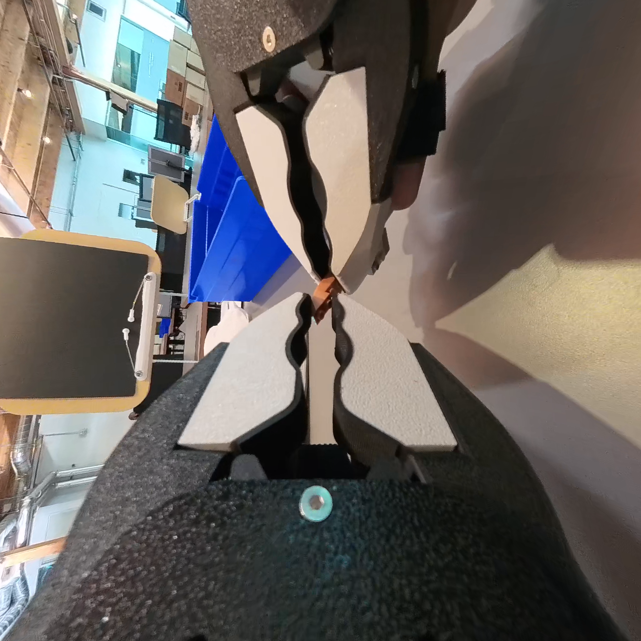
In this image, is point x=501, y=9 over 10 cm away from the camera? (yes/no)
Yes
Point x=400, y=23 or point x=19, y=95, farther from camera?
Point x=19, y=95
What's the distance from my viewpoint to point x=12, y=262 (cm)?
Roughly 48.8 cm
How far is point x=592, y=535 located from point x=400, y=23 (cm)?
Roughly 19.1 cm
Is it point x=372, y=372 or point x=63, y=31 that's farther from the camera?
Point x=63, y=31
